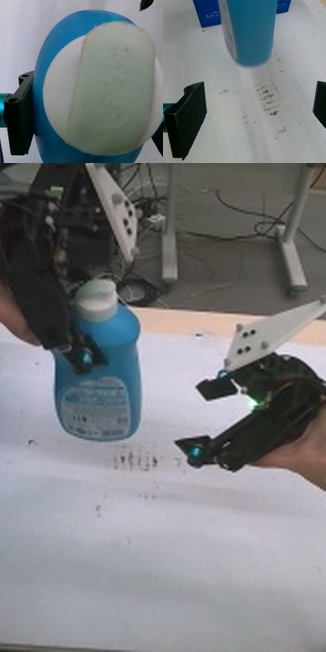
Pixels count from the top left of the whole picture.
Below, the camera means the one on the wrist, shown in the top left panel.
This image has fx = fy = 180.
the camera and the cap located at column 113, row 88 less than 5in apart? Yep
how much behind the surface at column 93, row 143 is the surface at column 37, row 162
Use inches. 12.0
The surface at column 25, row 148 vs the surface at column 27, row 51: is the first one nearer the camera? Yep
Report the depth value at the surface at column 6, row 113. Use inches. 3.0
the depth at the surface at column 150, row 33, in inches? 14.2
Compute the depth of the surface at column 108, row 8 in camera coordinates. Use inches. 14.3
